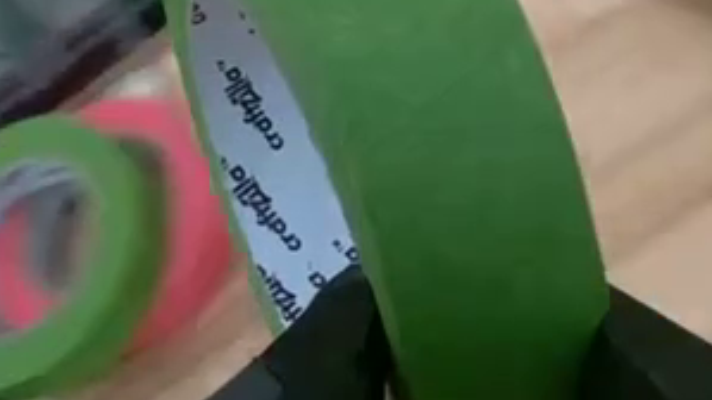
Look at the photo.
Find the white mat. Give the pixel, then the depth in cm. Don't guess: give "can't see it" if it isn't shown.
can't see it
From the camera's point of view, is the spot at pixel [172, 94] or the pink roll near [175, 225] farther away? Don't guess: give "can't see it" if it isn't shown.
the spot at pixel [172, 94]
